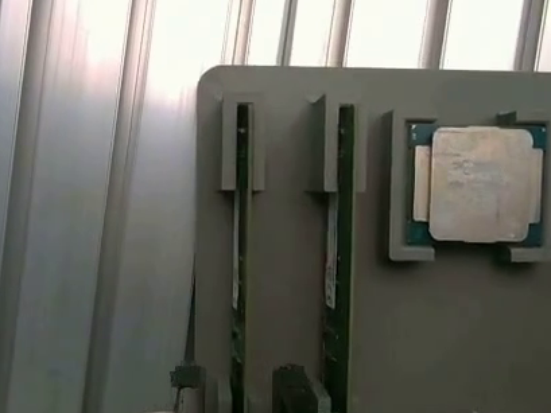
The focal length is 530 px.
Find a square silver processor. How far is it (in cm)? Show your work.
Location: (487, 168)
Opposite edges: (484, 127), (484, 242)
Apparent span = 242 - 127 = 115 px
Physical span ≈ 4.3 cm
Distance from the camera = focal length * physical span / apparent span = 530 * 4.3 / 115 = 19.8 cm
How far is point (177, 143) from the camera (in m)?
0.216
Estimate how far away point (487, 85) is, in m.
0.211
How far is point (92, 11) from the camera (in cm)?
21.5
